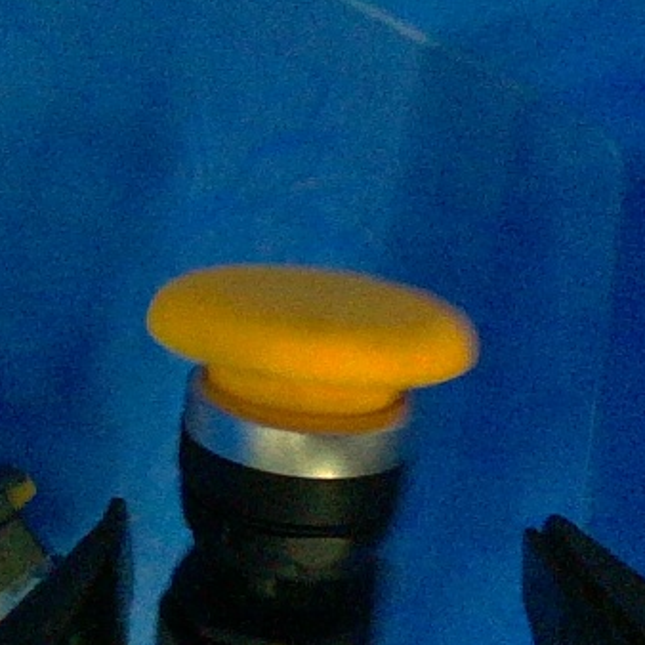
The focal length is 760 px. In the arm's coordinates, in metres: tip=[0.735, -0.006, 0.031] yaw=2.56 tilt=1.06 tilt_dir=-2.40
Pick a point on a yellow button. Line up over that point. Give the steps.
Yellow button: at (312, 399)
Going straight down, the gripper lands at: (324, 539)
Error right in the picture ≈ -0.009 m
Error up in the picture ≈ 0.012 m
Picture right, in the arm's axes = (cos(yaw), sin(yaw)) = (cos(2.56), sin(2.56)) = (-0.836, 0.549)
Picture up, in the arm's axes = (-sin(yaw), cos(yaw)) = (-0.549, -0.836)
Move = error right × picture right + error up × picture up = -0.009 × (-0.836, 0.549) + 0.012 × (-0.549, -0.836) = (0.001, -0.015) m
Target = tip + move = (0.735, -0.006) + (0.001, -0.015) = (0.736, -0.021) m
Distance to move = √(0.001² + (-0.015)²) = 0.015 m
Lined up already (within 0.02 m)? 0.015 < 0.02, so yes
